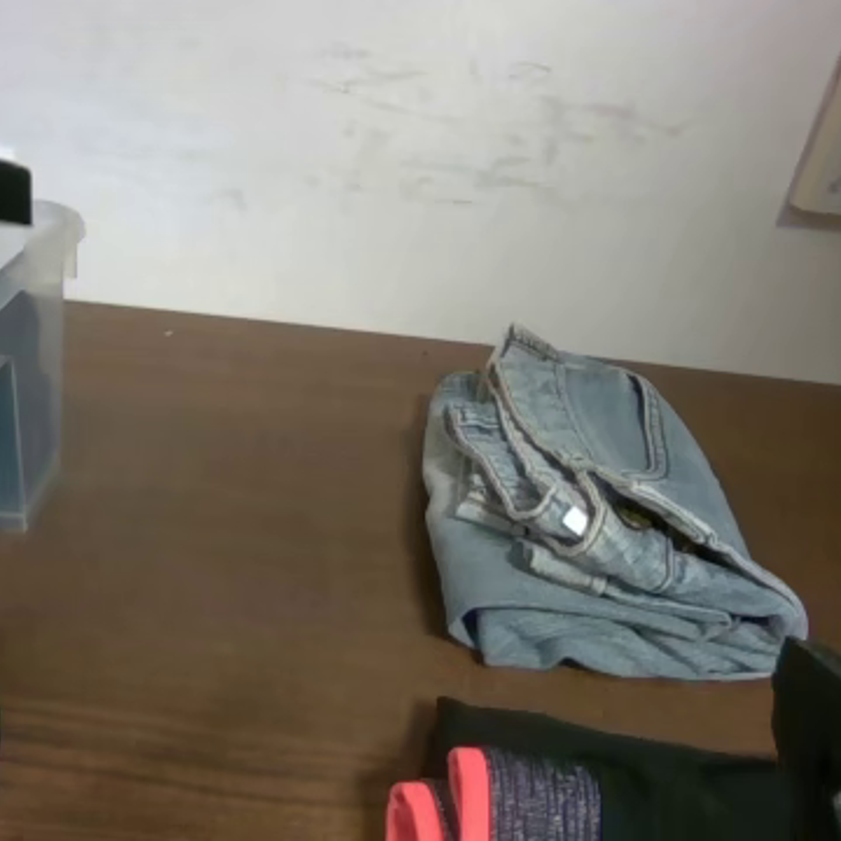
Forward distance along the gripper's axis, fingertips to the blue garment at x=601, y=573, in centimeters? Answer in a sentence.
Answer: Measured along the approach axis, the fingertips are short of the blue garment at x=601, y=573 by 19.3 cm.
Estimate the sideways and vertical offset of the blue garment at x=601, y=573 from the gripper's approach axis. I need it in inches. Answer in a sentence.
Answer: In the tool frame, pointing the fingers straight at the blue garment at x=601, y=573 calls for a shift of 4.1 in right and 4.8 in down.
